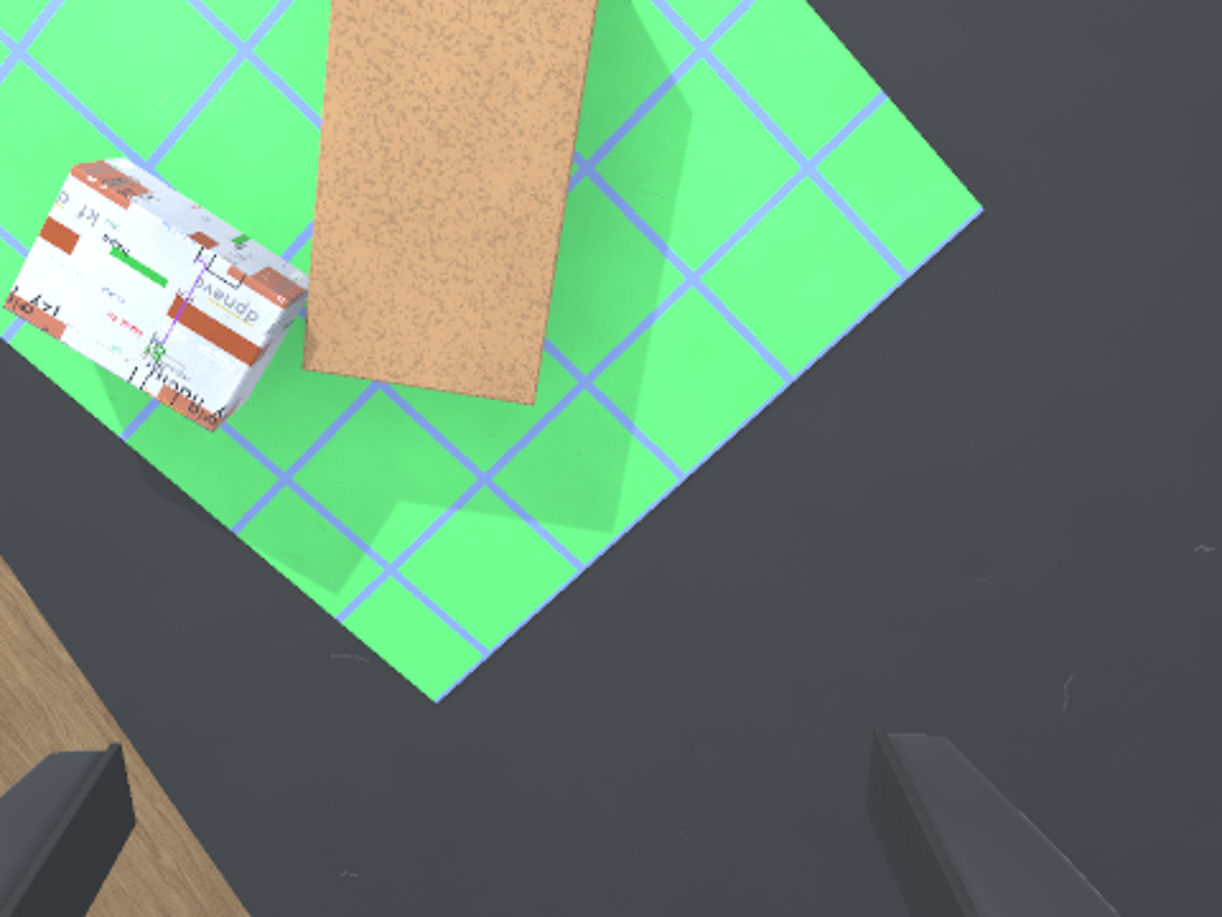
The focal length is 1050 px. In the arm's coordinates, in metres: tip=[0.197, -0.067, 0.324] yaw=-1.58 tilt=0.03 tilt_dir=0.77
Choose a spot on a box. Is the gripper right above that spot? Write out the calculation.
Box: pixel (444, 189)
Spot straight below the gripper: (550, 308)
Offset right in the picture: about -0.031 m
Offset up in the picture: about 0.043 m
Picture right, in the arm's axes = (cos(yaw), sin(yaw)) = (cos(-1.58), sin(-1.58)) = (-0.009, -1.000)
Picture up, in the arm's axes = (-sin(yaw), cos(yaw)) = (1.000, -0.009)
Move = offset right * picture right + offset up * picture up = -0.031 * (-0.009, -1.000) + 0.043 * (1.000, -0.009) = (0.043, 0.031) m
New position = tip + move = (0.197, -0.067) + (0.043, 0.031) = (0.240, -0.036) m
Distance to move = sqrt(0.043^2 + 0.031^2) = 0.053 m
Lined up (within 0.02 m)? 0.053 >= 0.02, so no
